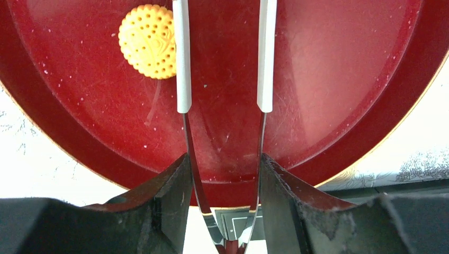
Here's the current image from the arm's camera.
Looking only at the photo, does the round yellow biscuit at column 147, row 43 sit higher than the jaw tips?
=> yes
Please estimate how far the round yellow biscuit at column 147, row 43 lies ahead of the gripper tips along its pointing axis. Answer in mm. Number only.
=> 62
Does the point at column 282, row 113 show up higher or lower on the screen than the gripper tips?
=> higher
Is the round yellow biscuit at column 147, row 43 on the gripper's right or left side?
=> left
